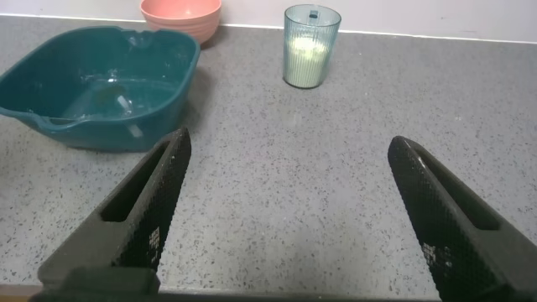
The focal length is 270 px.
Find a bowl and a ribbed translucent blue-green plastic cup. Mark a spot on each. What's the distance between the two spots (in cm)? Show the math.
Bowl: pixel (94, 91), depth ~ 41.1 cm
Ribbed translucent blue-green plastic cup: pixel (304, 46), depth ~ 39.6 cm
Difference in the image plane ~ 32.4 cm
Depth difference = 41.1 - 39.6 = 1.5 cm
Distance = sqrt(difference in the image plane**2 + depth difference**2) = sqrt(32.4**2 + 1.5**2) = 32.4 cm
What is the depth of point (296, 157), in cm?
35.0
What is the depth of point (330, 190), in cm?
31.7
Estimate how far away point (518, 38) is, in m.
0.615
